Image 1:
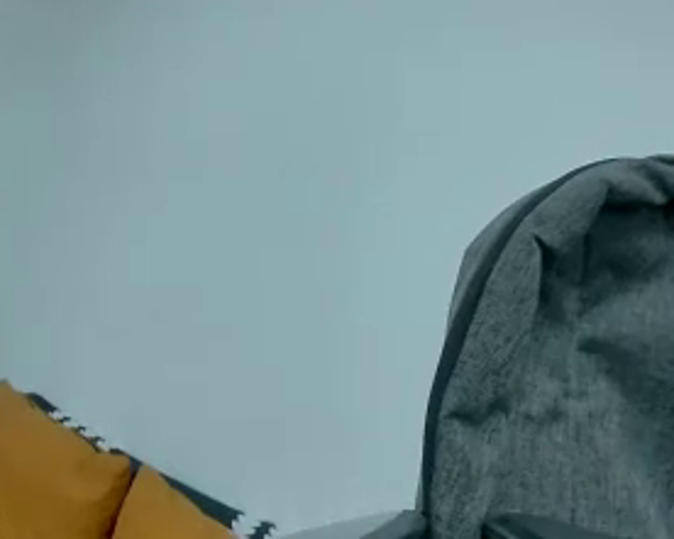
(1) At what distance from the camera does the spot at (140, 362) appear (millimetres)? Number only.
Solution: 741
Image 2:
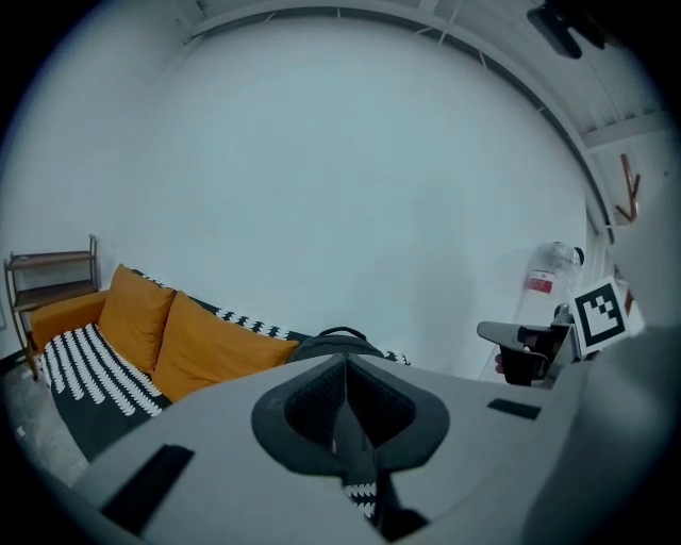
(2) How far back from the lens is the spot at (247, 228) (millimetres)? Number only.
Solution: 527
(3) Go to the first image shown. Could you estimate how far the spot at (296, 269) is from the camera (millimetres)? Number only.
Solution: 629
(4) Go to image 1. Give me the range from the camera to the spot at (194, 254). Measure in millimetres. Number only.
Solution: 722
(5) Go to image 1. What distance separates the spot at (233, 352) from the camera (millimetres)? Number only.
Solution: 653
